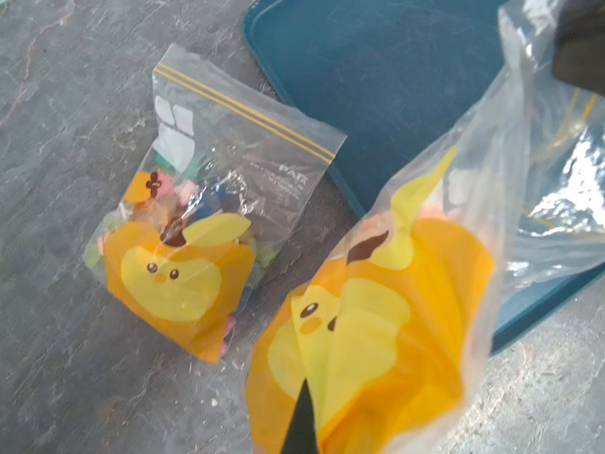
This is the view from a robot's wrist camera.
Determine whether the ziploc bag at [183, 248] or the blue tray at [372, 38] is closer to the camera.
The nearer one is the ziploc bag.
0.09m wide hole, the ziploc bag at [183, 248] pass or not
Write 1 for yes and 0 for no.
0
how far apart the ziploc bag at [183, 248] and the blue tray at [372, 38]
Around 26cm, point to point.
